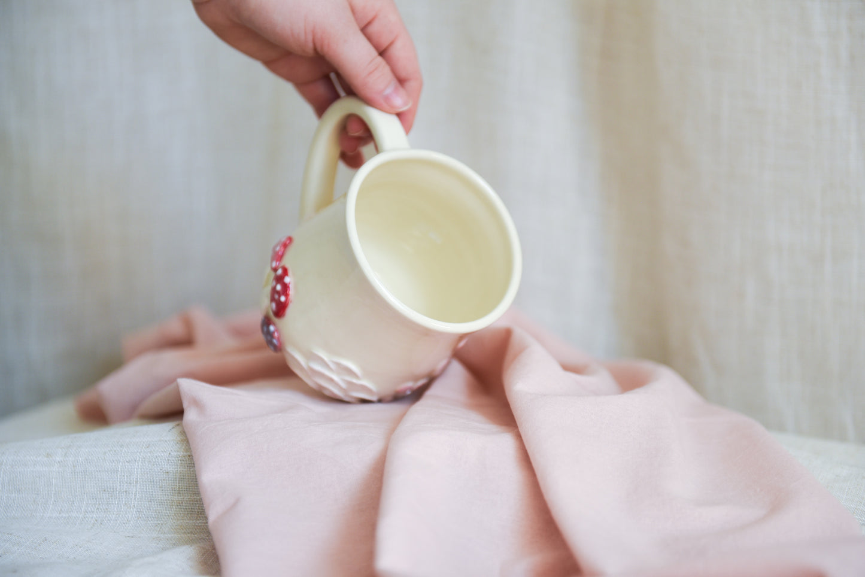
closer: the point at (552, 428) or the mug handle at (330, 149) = the point at (552, 428)
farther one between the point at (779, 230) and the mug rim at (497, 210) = the point at (779, 230)
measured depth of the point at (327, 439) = 33 centimetres
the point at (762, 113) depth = 44 centimetres
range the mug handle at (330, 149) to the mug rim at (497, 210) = 8 centimetres
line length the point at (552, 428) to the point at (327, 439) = 8 centimetres
